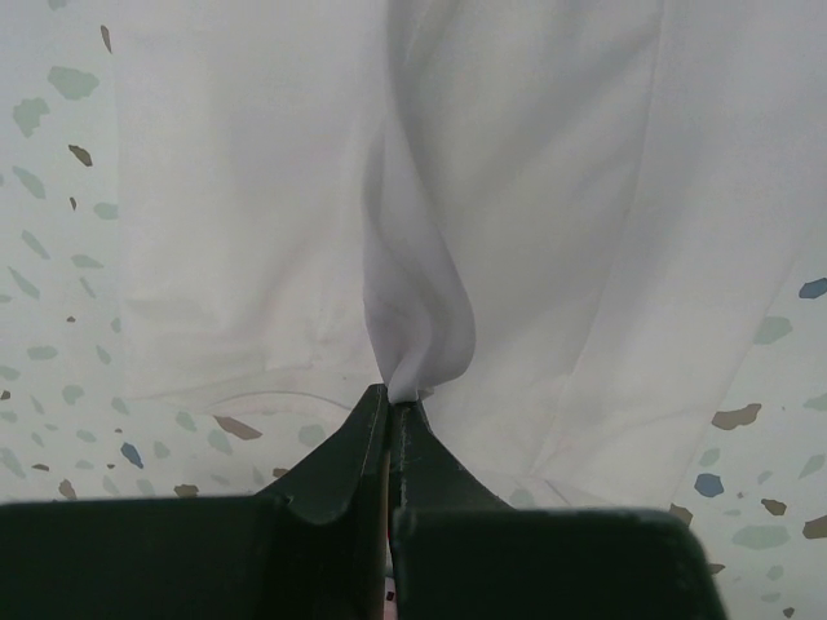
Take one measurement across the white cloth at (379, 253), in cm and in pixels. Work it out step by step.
Actual span ~ 26.3 cm
Edge pixels: (124, 253), (795, 253)
Apparent span = 795 - 124 = 671 px
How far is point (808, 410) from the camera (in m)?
0.201
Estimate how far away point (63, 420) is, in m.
0.284
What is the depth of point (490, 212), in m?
0.182
